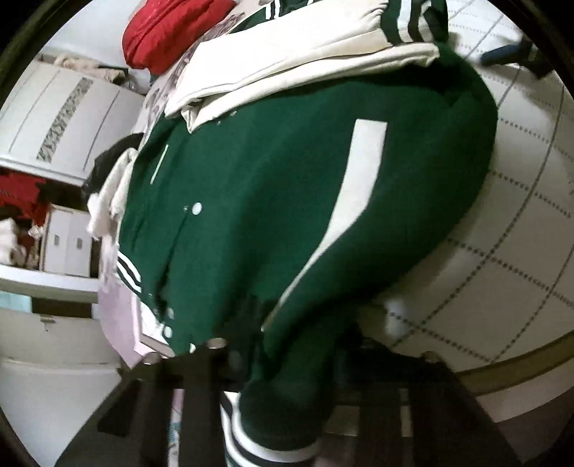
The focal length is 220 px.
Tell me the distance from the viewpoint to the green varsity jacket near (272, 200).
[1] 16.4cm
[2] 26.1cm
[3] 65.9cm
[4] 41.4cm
1
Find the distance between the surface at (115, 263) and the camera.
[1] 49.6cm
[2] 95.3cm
1
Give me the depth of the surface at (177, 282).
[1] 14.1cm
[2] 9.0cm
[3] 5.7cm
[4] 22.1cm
4
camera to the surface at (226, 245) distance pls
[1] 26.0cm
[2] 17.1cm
2
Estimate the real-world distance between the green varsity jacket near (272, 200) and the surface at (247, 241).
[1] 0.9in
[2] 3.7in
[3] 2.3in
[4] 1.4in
4
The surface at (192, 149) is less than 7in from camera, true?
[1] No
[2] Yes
1
